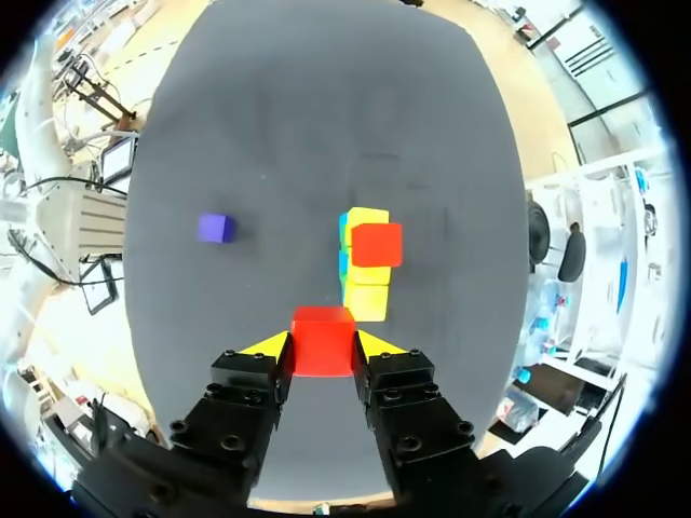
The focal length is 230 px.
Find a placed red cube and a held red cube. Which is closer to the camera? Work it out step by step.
Placed red cube: at (377, 244), depth ≈ 15.1 cm
Held red cube: at (322, 329), depth ≈ 10.1 cm
Compare the depths: 10.1 < 15.1
Closer: held red cube
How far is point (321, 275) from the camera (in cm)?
26.5
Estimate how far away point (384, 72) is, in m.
0.273
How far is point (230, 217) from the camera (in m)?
0.238
